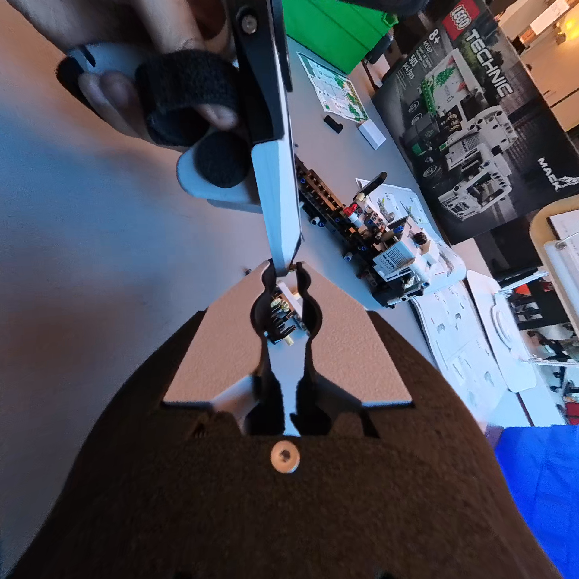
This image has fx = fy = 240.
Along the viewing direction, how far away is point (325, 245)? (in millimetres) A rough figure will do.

273 millimetres

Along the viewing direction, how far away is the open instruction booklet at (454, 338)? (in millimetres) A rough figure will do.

357 millimetres

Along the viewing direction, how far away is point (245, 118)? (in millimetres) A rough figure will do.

109 millimetres

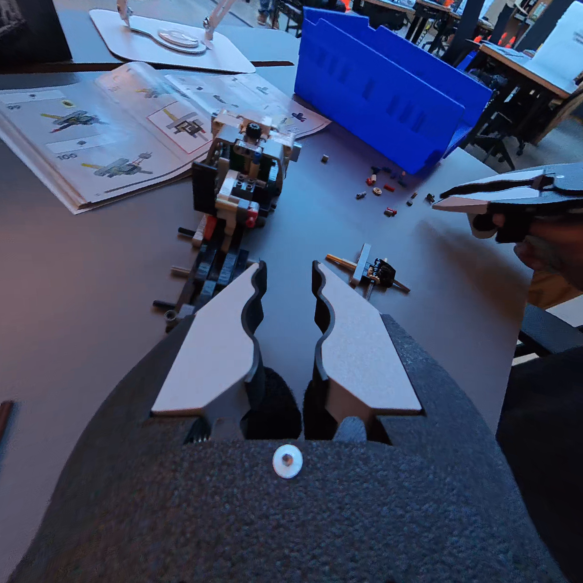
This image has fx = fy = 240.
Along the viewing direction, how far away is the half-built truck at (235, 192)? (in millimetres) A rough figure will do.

200 millimetres

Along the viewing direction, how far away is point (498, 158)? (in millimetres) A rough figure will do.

2887 millimetres

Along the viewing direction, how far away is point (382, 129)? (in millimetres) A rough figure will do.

386 millimetres

